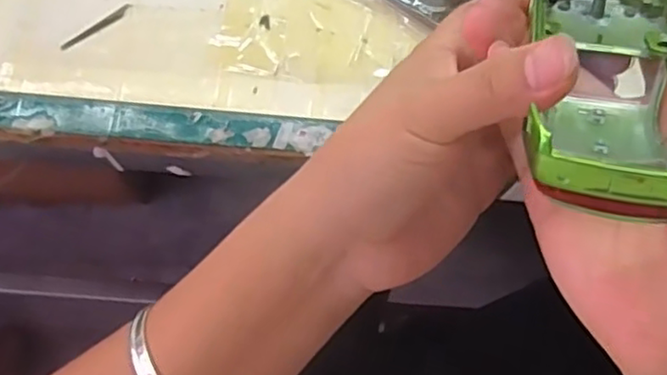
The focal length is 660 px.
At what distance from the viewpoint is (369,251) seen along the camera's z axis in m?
0.225

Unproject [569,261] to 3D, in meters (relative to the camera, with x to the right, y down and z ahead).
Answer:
(0.075, 0.023, 0.207)

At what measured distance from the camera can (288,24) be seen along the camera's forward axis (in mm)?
342

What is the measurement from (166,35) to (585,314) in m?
0.242

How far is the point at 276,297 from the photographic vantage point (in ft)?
0.752

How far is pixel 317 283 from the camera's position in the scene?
0.755ft

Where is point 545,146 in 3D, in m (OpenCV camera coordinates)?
(0.052, -0.010, 0.159)

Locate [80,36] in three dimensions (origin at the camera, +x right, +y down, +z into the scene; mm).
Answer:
(-129, -78, 338)

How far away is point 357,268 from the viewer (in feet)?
0.750

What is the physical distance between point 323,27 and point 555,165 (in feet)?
0.681

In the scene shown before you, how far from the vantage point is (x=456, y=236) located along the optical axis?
249mm

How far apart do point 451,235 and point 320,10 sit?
15.9 cm

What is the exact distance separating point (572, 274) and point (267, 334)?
0.341ft

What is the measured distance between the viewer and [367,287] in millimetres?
233

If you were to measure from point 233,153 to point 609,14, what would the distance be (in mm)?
182

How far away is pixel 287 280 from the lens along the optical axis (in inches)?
8.92

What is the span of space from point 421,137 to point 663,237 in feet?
0.253

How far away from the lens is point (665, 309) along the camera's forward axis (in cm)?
18.6
